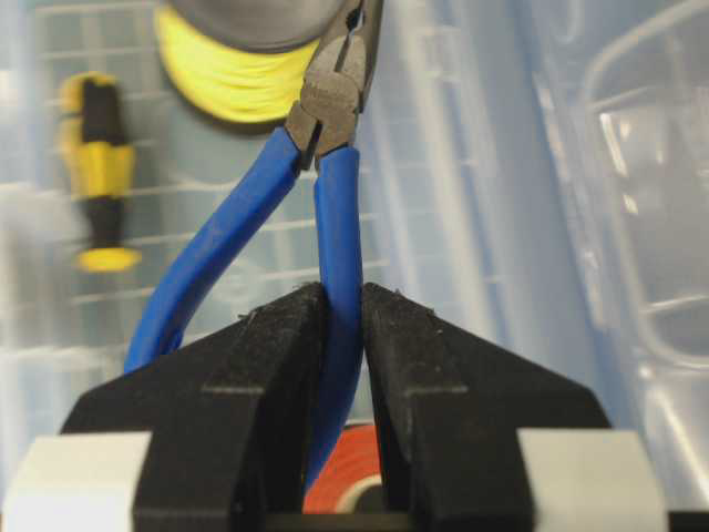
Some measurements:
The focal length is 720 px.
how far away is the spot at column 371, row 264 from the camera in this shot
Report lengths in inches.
14.0 in, roughly.
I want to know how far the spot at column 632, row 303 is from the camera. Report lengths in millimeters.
Looks like 363 mm.
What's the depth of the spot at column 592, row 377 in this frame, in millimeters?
The camera is 353 mm from the spot at column 592, row 377.
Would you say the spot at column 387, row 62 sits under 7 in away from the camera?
No
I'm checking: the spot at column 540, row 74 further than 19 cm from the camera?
Yes
